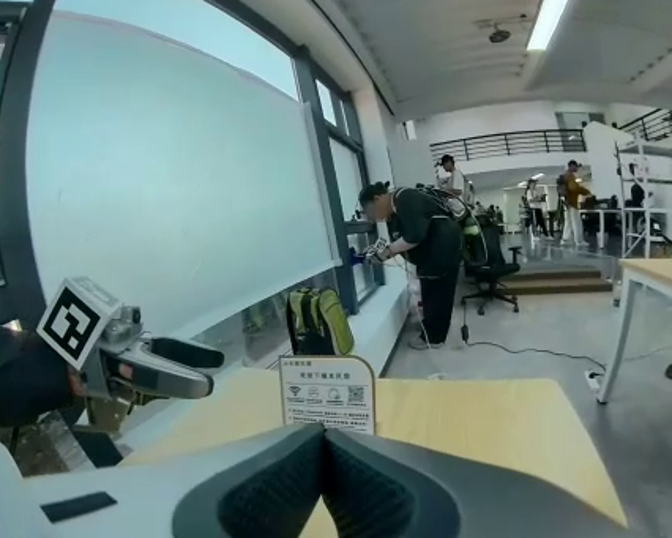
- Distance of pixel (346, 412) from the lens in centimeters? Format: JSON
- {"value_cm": 24.6}
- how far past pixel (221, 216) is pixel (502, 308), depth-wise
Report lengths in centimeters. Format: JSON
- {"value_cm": 127.0}
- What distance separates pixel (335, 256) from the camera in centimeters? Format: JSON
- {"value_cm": 177.5}
